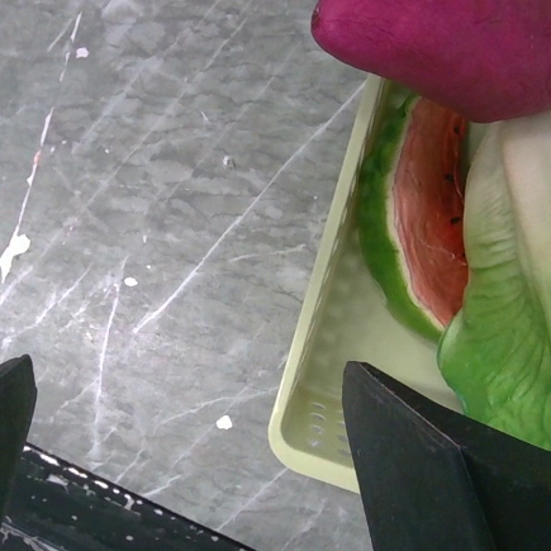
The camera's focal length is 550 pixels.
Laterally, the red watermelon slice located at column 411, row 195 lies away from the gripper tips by 0.104 meters right.
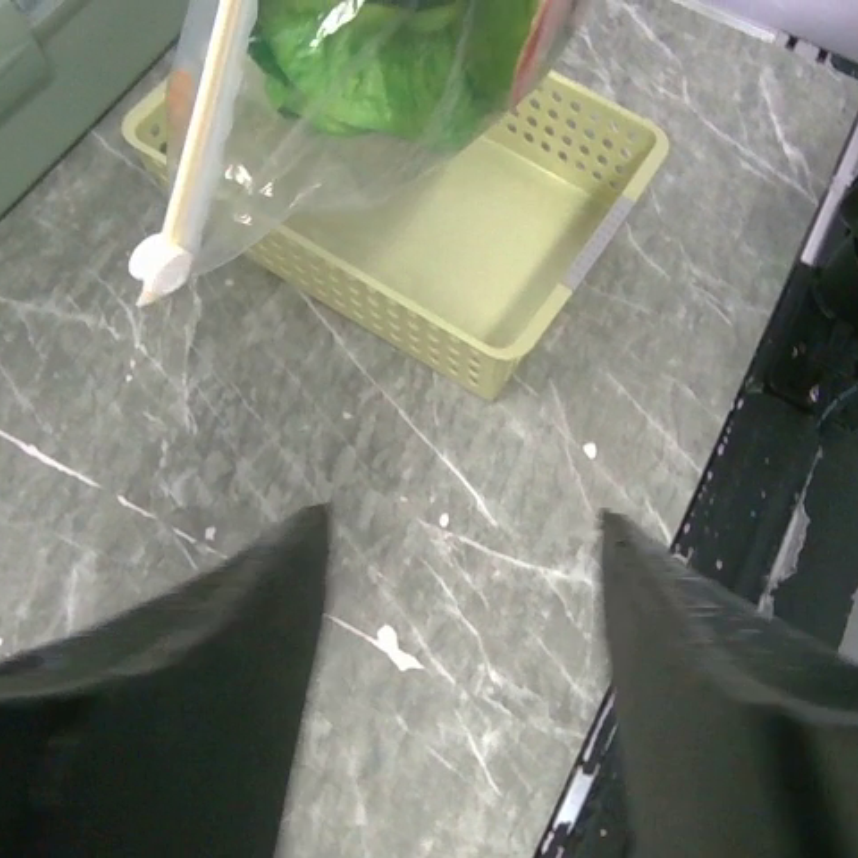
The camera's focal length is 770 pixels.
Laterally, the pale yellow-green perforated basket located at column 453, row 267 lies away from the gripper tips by 0.029 meters left.
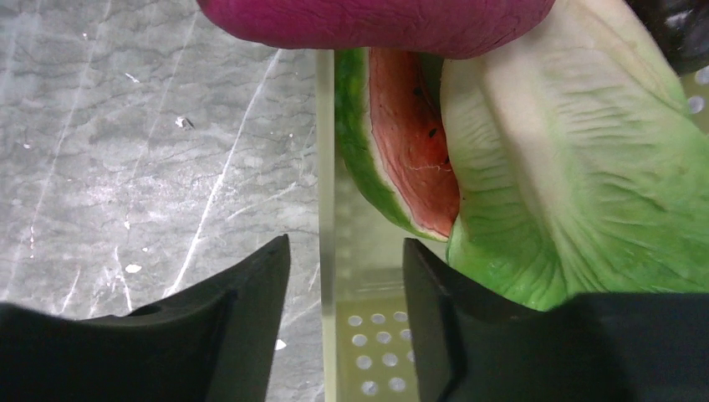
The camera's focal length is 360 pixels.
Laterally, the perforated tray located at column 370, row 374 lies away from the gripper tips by 0.011 meters right.
